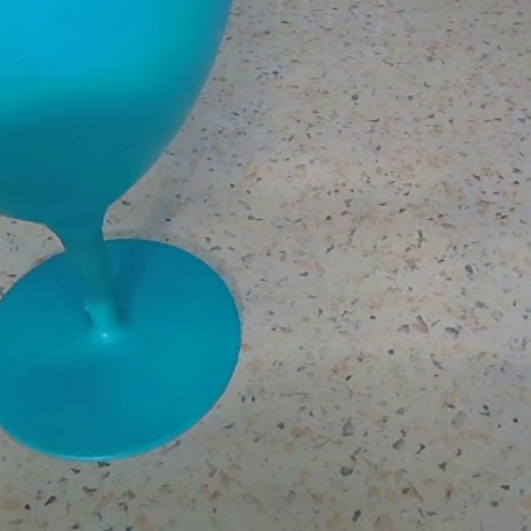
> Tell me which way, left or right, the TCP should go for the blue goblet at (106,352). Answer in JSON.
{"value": "left"}
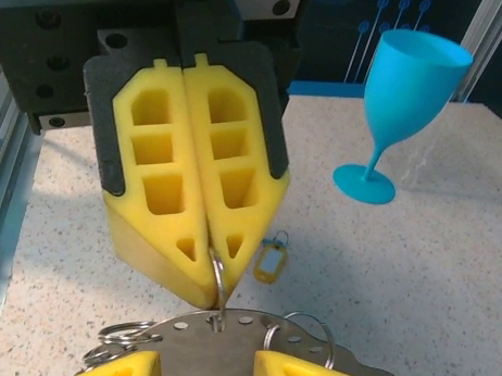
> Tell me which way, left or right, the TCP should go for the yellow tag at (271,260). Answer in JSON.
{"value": "right"}
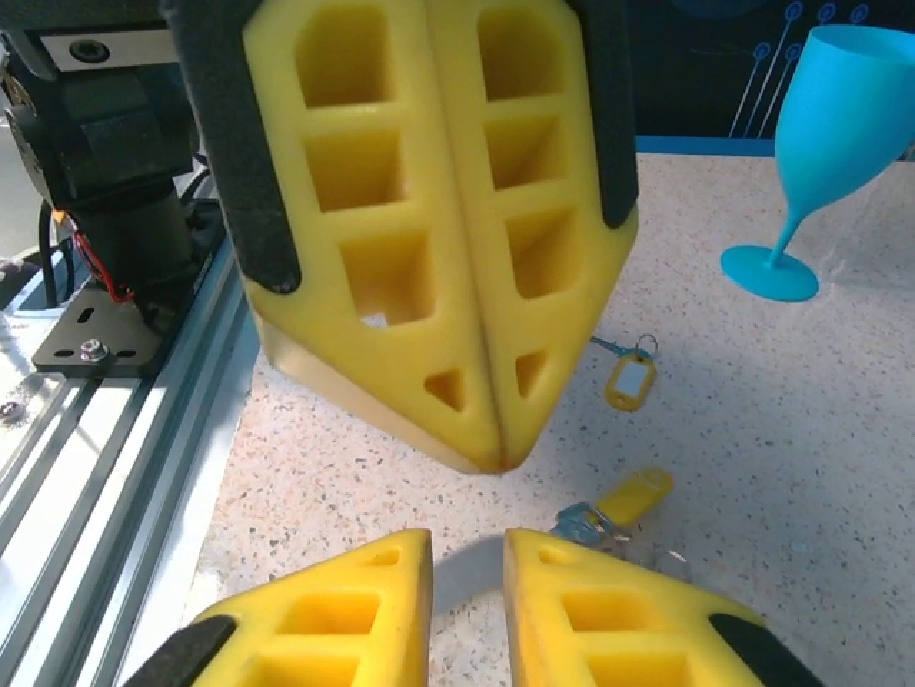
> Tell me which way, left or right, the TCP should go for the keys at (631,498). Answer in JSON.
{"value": "right"}
